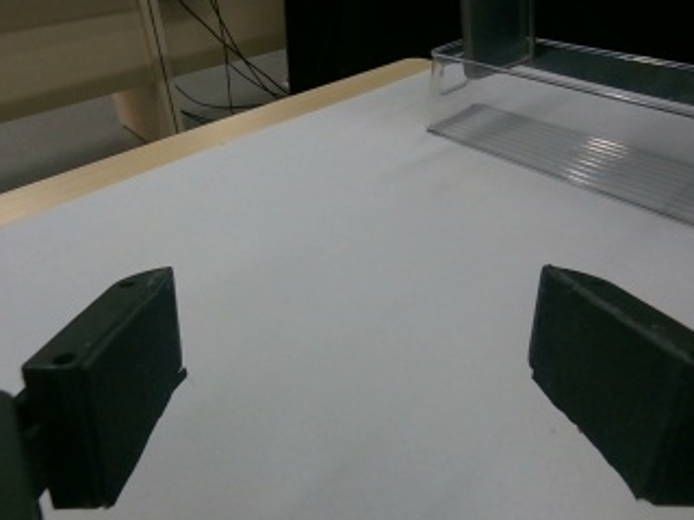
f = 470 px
[request] i need the depth for the tray at (608, 163)
In millimetres, please.
[reply] about 404mm
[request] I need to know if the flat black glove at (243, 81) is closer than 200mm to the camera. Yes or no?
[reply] There isn't a flat black glove in this view.
